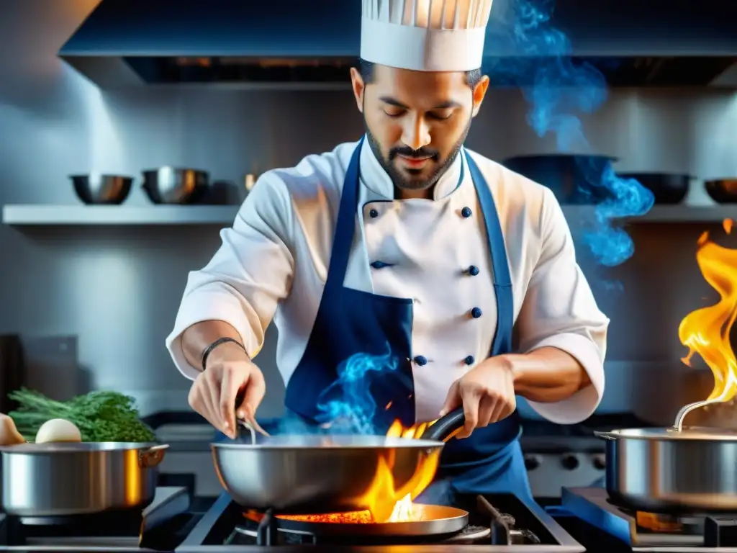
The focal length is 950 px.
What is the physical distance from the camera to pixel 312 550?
3.84 feet

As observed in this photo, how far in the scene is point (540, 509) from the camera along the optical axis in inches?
56.8

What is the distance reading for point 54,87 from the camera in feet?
10.9

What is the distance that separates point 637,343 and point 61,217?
1.96m

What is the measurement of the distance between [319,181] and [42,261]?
5.37 ft

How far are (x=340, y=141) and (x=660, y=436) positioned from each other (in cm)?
210

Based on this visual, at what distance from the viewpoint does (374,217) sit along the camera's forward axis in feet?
6.45

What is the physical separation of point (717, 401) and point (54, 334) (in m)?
2.39

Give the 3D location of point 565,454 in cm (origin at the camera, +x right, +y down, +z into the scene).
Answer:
(62, 56, 298)

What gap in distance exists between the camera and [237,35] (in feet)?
8.87

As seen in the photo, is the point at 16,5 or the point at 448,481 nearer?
the point at 448,481

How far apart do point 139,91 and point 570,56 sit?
4.84 ft

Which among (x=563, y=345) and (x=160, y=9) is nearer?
(x=563, y=345)

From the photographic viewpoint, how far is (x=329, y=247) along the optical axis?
77.6 inches

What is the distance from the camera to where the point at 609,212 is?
3.13m

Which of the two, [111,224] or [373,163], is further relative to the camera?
[111,224]

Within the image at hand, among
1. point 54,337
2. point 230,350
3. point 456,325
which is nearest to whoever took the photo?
point 230,350

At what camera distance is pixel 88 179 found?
9.82 feet

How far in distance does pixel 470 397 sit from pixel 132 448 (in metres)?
0.51

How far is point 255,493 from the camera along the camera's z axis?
1225 millimetres

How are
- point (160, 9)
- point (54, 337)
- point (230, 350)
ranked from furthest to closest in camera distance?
point (54, 337) > point (160, 9) > point (230, 350)

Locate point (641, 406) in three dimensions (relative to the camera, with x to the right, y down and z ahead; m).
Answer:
(0.94, 0.45, 3.25)

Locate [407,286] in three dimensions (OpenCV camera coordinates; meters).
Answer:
(0.08, 0.02, 1.95)
